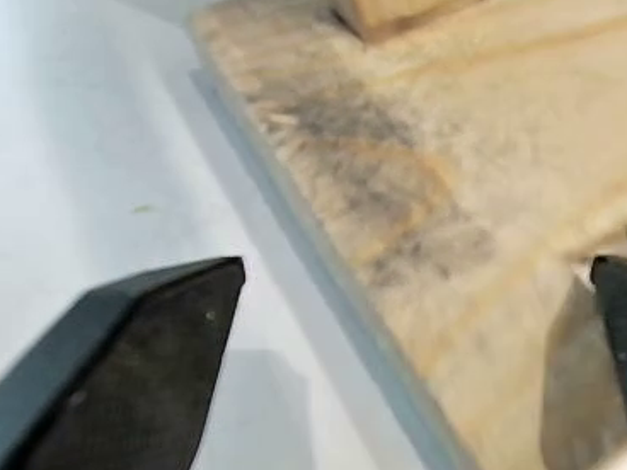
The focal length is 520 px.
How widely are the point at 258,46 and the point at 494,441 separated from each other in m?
0.117

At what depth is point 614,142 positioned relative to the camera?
115 mm

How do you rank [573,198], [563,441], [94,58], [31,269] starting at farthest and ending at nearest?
[94,58] > [31,269] > [573,198] > [563,441]

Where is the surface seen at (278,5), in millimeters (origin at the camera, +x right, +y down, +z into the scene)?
(-9, -66, 157)

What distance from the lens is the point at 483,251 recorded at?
0.104m

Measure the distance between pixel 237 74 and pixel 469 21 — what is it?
0.065m

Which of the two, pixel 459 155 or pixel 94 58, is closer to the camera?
pixel 459 155

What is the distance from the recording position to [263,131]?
13.1 cm

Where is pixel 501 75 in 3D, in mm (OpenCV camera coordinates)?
(49, -42, 130)

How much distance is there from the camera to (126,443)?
0.226ft

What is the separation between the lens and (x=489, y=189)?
0.368 feet

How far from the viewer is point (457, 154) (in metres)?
0.119

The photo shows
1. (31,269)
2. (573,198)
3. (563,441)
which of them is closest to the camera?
(563,441)

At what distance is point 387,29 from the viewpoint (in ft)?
0.466

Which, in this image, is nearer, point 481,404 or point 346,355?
point 481,404

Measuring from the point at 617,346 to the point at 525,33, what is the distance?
94 millimetres

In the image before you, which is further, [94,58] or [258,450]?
[94,58]

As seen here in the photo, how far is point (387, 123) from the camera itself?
0.127m

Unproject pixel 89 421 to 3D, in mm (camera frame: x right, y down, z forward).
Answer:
(-25, 21, 63)

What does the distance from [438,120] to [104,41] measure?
0.128m

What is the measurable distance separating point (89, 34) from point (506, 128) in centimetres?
15.1

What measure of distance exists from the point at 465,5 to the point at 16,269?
138 millimetres

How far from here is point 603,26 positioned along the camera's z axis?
0.444 feet
